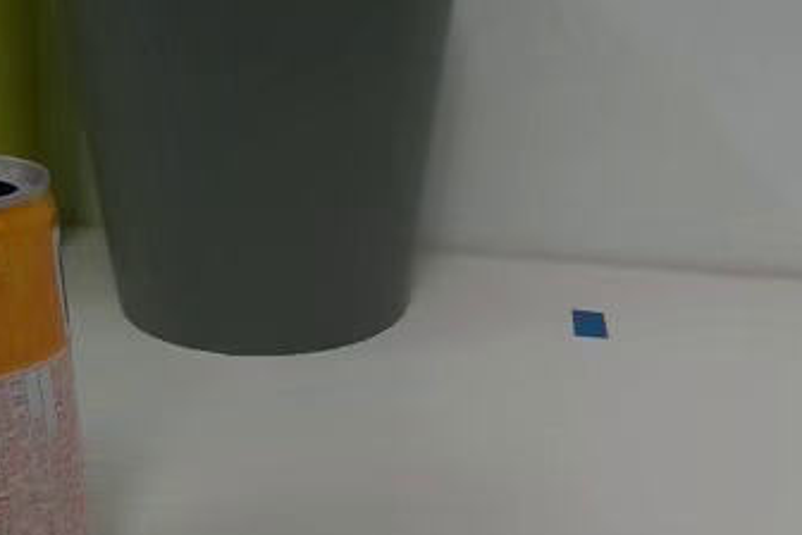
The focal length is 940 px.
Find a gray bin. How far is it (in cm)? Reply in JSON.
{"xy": [256, 77], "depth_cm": 39.5}
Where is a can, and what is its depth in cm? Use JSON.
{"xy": [10, 529], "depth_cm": 25.6}
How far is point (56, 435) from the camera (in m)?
0.26
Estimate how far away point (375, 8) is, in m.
0.40
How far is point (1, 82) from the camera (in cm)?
45.9
